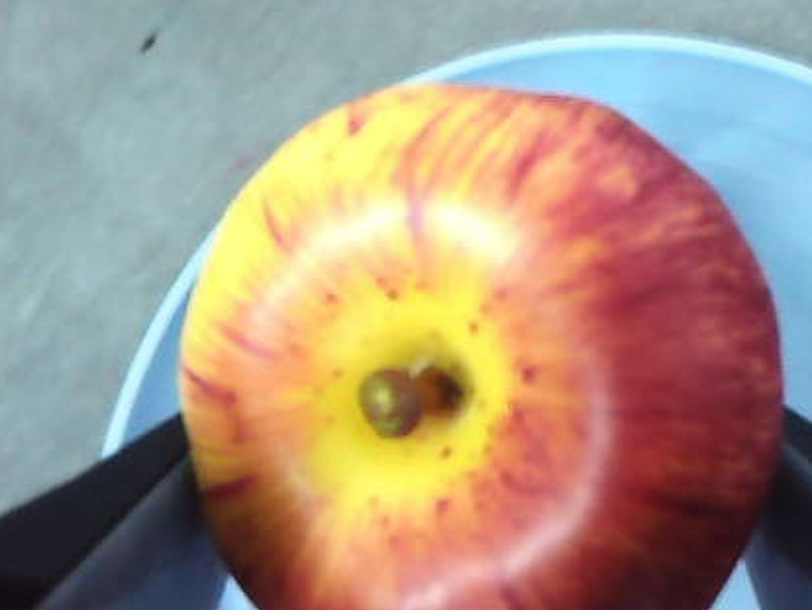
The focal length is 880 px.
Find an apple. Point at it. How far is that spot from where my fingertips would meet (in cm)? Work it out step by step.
Where the fingertips would meet: pixel (493, 399), depth ≈ 13.4 cm
Apple: pixel (481, 379), depth ≈ 9.7 cm
Forward = object depth - fingertip depth = 9.7 - 13.4 = -3.7 cm
Right of the fingertips ≈ -0.1 cm
Down from the fingertips ≈ -0.9 cm
Straight-line distance = sqrt(forward^2 + right^2 + down^2) = sqrt((-3.7)^2 + (-0.1)^2 + (-0.9)^2) = 3.8 cm
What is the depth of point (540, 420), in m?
0.095
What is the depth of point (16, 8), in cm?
23.7
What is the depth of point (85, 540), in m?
0.096
